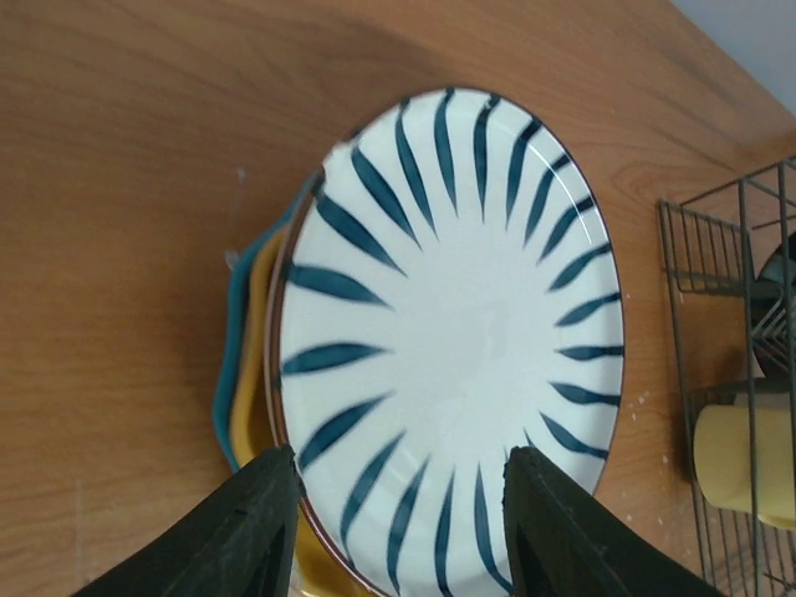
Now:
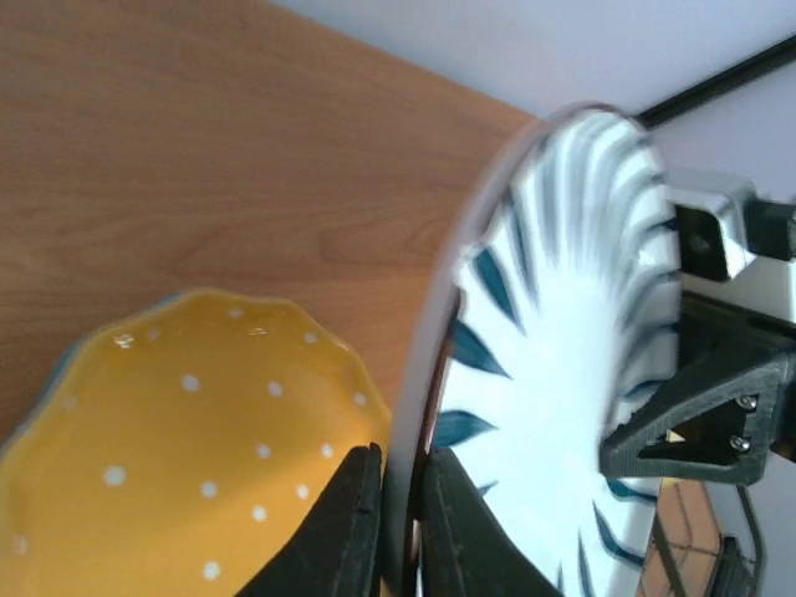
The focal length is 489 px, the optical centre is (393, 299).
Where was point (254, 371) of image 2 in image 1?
hidden
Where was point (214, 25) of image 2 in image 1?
out of view
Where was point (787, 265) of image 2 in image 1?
out of view
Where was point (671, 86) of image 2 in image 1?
out of view
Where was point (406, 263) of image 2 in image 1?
[608, 197]
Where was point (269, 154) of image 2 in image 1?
[508, 38]
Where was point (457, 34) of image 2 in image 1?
out of view
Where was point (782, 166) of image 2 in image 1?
out of view
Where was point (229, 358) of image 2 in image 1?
hidden
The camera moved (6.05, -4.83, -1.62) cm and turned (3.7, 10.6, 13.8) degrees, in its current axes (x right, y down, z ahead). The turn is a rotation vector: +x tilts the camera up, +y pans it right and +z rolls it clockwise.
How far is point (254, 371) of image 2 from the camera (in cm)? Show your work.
Same point in image 1: hidden, so can't triangulate
Depth ≈ 26.6 cm
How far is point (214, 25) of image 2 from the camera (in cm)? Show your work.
Same point in image 1: out of view, so can't triangulate
Depth ≈ 32.5 cm
